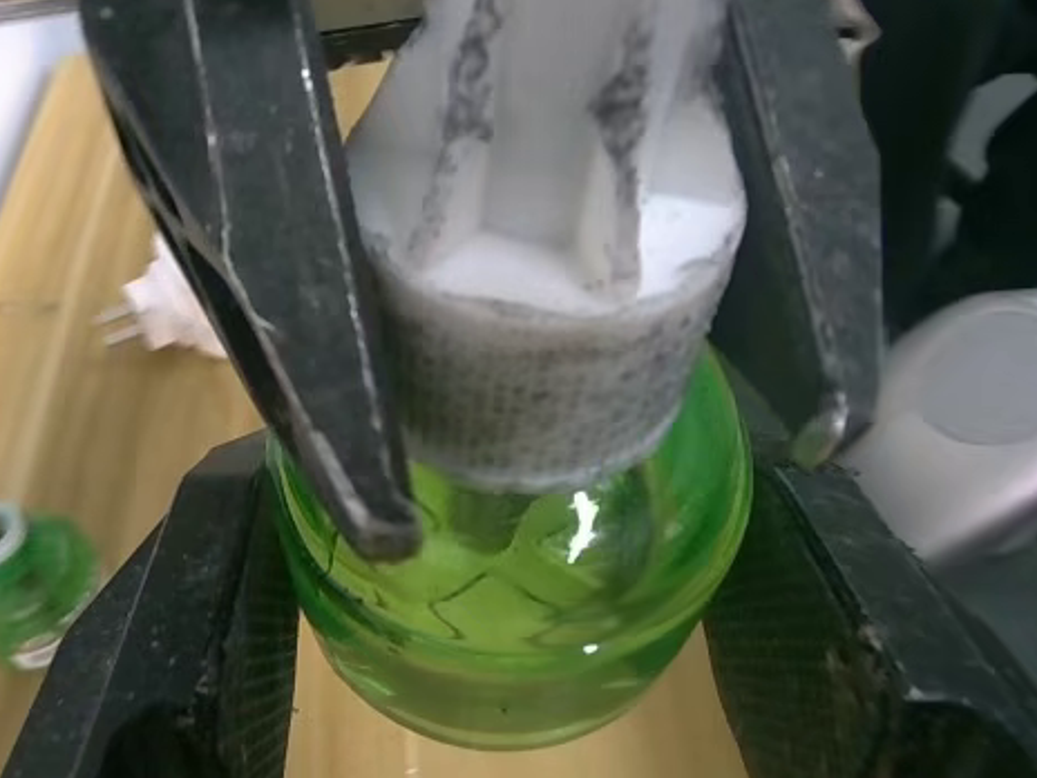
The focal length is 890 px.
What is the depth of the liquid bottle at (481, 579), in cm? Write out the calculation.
True size ≈ 3.7 cm
Opposite edges: (305, 614), (745, 527)
Size in pixels = √((745 − 305)² + (614 − 527)²) = 449 px
Depth = focal length × true size / size in pixels = 890 × 3.7 / 449 = 7.3 cm
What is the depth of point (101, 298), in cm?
39.4
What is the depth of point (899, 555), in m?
0.065
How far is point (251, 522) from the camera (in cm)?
7.1
